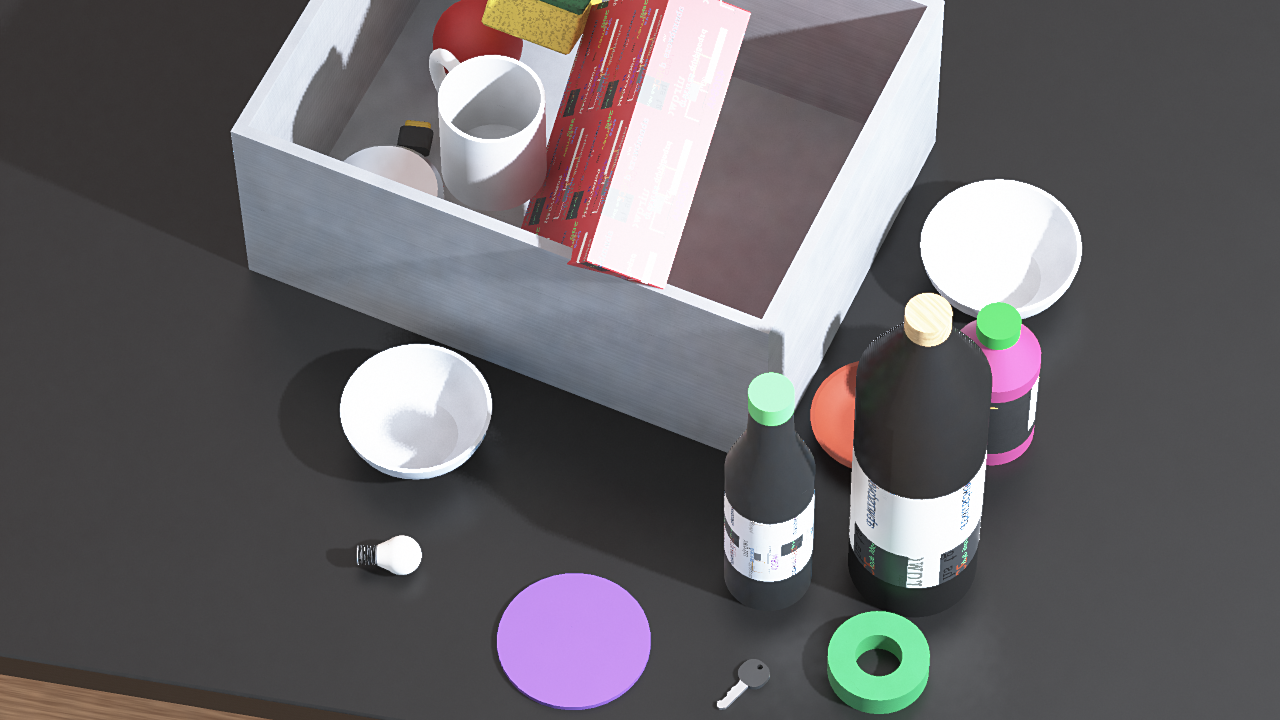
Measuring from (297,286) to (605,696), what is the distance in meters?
0.397

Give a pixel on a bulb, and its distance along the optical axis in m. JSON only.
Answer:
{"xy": [392, 555], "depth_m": 3.547}

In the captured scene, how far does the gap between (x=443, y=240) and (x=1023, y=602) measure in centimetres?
46.4

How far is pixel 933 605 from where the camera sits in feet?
11.595

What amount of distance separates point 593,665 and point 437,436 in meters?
0.212

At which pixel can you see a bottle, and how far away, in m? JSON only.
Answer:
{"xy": [769, 502], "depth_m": 3.429}

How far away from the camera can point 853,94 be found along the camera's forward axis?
3735 mm

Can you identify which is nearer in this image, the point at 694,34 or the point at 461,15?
the point at 694,34

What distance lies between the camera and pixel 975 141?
3.754 m

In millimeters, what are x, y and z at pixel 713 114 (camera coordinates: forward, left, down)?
(3500, -49, -164)

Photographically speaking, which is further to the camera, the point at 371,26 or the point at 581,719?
the point at 371,26

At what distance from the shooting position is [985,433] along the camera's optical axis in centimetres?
339.6

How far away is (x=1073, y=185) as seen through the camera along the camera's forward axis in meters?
3.733

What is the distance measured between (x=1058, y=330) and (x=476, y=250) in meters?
0.426

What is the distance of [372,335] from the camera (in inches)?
144.52

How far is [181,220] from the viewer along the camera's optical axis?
3.725m

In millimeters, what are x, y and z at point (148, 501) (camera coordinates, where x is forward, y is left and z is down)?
(3600, 338, 97)

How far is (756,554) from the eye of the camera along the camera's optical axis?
3.486 m
